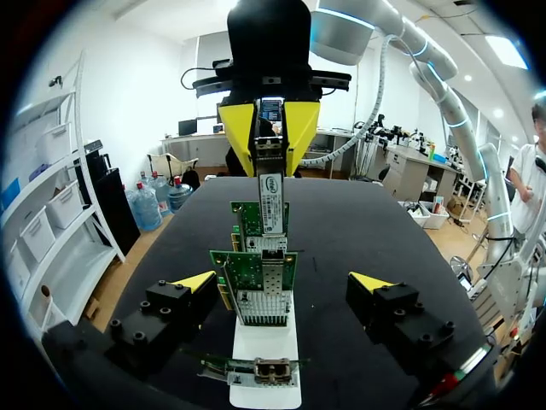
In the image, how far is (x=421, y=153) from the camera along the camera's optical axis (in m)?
2.04

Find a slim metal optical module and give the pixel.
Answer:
(271, 192)

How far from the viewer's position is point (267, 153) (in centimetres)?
10.8

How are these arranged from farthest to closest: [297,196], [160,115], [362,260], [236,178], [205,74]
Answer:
[205,74], [160,115], [236,178], [297,196], [362,260]

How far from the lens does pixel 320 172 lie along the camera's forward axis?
298.4 centimetres

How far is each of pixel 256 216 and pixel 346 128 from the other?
2.99 m

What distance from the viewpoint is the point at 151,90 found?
157.9 centimetres

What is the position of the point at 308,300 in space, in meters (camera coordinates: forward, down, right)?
(0.244, 0.137, 0.040)

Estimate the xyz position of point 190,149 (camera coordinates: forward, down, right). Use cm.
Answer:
(288.6, -108.7, -167.7)

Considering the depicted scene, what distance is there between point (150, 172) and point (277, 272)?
267.5cm

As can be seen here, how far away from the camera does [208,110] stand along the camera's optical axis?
2578 mm

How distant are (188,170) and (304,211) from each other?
192.5 cm

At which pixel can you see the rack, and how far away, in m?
(265, 354), 0.165 m

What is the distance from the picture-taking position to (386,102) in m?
2.29

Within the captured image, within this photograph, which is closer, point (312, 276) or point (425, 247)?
point (312, 276)

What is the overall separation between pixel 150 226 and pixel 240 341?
1.80 meters

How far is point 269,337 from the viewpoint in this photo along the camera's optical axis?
18.4cm

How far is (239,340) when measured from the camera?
17.8cm

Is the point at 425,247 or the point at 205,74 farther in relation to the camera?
the point at 205,74
